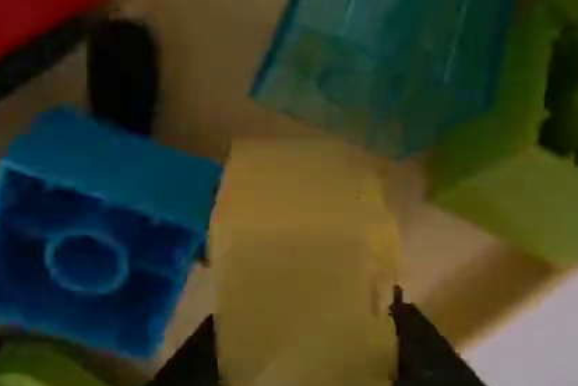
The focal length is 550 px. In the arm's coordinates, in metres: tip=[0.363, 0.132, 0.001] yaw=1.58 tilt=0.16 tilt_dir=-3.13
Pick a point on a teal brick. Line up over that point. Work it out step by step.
Teal brick: pixel (388, 9)
Spot straight below the gripper: (313, 337)
Offset right in the image ≈ 0.012 m
Offset up in the image ≈ 0.056 m
Image right, in the arm's axes = (cos(yaw), sin(yaw)) = (cos(1.58), sin(1.58)) = (-0.009, 1.000)
Image up, in the arm's axes = (-sin(yaw), cos(yaw)) = (-1.000, -0.009)
Move = offset right × image right + offset up × image up = 0.012 × (-0.009, 1.000) + 0.056 × (-1.000, -0.009) = (-0.056, 0.011) m
New position = tip + move = (0.363, 0.132) + (-0.056, 0.011) = (0.307, 0.143) m
Distance to move = √((-0.056)² + 0.011²) = 0.057 m
Lined up before moving (within 0.02 m)? 0.057 ≥ 0.02, so no
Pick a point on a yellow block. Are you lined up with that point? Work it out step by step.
Yellow block: pixel (307, 267)
Spot straight below the gripper: (313, 337)
Offset right in the image ≈ -0.001 m
Offset up in the image ≈ 0.026 m
Image right, in the arm's axes = (cos(yaw), sin(yaw)) = (cos(1.58), sin(1.58)) = (-0.009, 1.000)
Image up, in the arm's axes = (-sin(yaw), cos(yaw)) = (-1.000, -0.009)
Move = offset right × image right + offset up × image up = -0.001 × (-0.009, 1.000) + 0.026 × (-1.000, -0.009) = (-0.026, -0.001) m
New position = tip + move = (0.363, 0.132) + (-0.026, -0.001) = (0.337, 0.131) m
Distance to move = √((-0.026)² + (-0.001)²) = 0.026 m
Lined up (within 0.02 m)? 0.026 ≥ 0.02, so no
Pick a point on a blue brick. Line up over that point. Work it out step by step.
Blue brick: pixel (90, 231)
Spot straight below the gripper: (313, 337)
Offset right in the image ≈ -0.035 m
Offset up in the image ≈ 0.022 m
Image right, in the arm's axes = (cos(yaw), sin(yaw)) = (cos(1.58), sin(1.58)) = (-0.009, 1.000)
Image up, in the arm's axes = (-sin(yaw), cos(yaw)) = (-1.000, -0.009)
Move = offset right × image right + offset up × image up = -0.035 × (-0.009, 1.000) + 0.022 × (-1.000, -0.009) = (-0.022, -0.035) m
New position = tip + move = (0.363, 0.132) + (-0.022, -0.035) = (0.341, 0.097) m
Distance to move = √((-0.022)² + (-0.035)²) = 0.041 m
Lined up before moving (within 0.02 m)? 0.041 ≥ 0.02, so no
